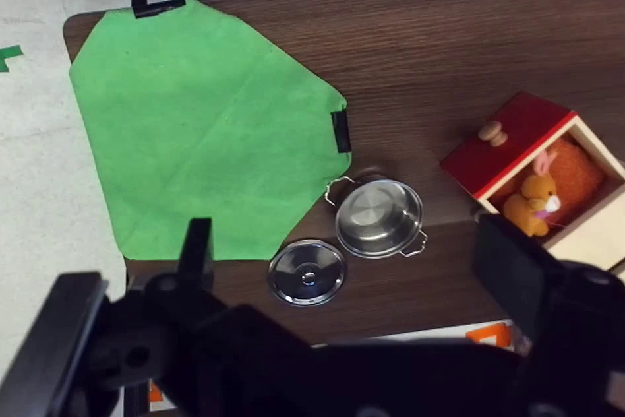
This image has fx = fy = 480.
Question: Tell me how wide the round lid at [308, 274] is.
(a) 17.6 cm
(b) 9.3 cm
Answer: (b)

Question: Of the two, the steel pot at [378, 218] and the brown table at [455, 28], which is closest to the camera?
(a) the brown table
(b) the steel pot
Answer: (a)

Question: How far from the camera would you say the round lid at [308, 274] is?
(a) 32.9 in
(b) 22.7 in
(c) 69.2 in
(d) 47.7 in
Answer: (b)

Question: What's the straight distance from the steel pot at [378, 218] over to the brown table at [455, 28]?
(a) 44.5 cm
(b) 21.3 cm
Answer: (b)

